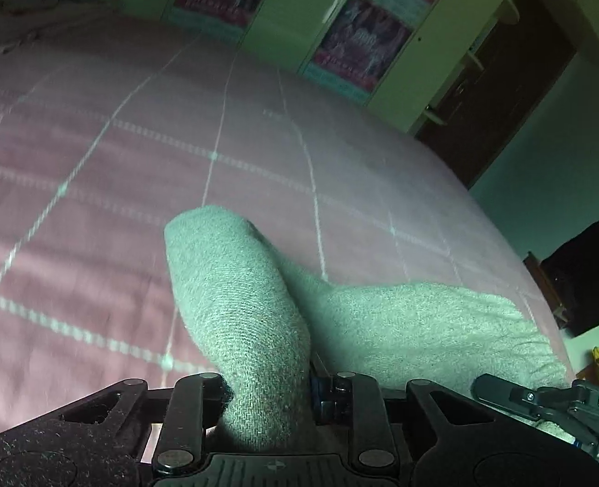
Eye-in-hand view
need distance the bed seen at (47, 166) to the pale green wardrobe seen at (277, 37)
Answer:
1.48 m
Could you estimate how far the bed seen at (47, 166) is from the camera?
Answer:
0.30 m
depth from camera for the spot at (411, 34)
Answer:
1.49 m
Which is the more faraway one, the dark brown door seen at (501, 79) or the pale green wardrobe seen at (277, 37)?
Answer:
the dark brown door
Find the distance between the spot at (107, 378) and the camera.
Answer:
0.20 m
Is distance camera to the spot at (325, 241) smaller than 0.7 m? Answer yes or no.
Answer:
yes
In this image, which is closer: the spot at (439, 109) or the spot at (383, 217)?
Answer:
the spot at (383, 217)
